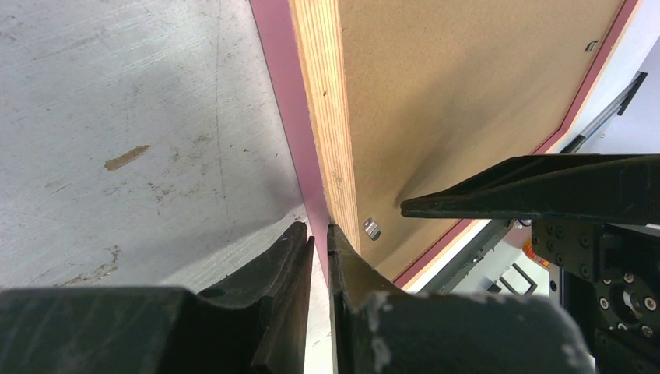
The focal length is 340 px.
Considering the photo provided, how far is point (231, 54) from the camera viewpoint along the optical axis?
0.097 metres

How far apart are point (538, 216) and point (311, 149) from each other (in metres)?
0.104

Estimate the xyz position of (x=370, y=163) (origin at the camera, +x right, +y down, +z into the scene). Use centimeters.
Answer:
(2.0, -1.3, 16.0)

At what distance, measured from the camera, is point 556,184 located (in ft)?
0.456

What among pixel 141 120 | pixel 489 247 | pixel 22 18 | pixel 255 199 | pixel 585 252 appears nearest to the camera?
pixel 22 18

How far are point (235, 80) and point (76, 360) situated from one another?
88mm

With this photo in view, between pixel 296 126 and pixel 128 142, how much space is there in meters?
0.053

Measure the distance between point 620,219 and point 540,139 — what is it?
25.9 centimetres

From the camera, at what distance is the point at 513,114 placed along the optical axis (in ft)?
0.839

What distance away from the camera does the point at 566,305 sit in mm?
185

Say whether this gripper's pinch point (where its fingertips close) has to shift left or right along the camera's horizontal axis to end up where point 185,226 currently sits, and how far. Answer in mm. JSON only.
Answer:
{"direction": "left", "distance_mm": 46}

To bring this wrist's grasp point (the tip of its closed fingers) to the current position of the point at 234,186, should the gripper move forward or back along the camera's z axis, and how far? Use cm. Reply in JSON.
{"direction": "back", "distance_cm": 2.4}

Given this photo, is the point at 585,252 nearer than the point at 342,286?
No

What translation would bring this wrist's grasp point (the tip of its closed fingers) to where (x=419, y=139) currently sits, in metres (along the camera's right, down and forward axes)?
(0.054, -0.044, 0.031)

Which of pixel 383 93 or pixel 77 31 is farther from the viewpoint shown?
pixel 383 93

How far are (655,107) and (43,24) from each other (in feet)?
2.916

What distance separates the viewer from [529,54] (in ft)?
0.723

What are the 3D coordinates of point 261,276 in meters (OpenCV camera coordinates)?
(-0.017, 0.022, 0.085)

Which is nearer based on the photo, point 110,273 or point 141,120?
point 141,120

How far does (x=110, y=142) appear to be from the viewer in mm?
89

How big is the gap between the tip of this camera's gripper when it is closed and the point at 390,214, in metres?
0.070

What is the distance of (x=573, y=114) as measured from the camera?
14.32 inches

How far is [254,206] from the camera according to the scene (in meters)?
0.138

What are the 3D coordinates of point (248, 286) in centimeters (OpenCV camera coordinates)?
(-1.8, 2.2, 7.8)

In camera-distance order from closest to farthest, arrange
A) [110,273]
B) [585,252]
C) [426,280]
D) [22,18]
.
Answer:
[22,18] < [110,273] < [585,252] < [426,280]

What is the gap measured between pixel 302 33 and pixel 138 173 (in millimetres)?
62

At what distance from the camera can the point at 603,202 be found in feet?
0.414
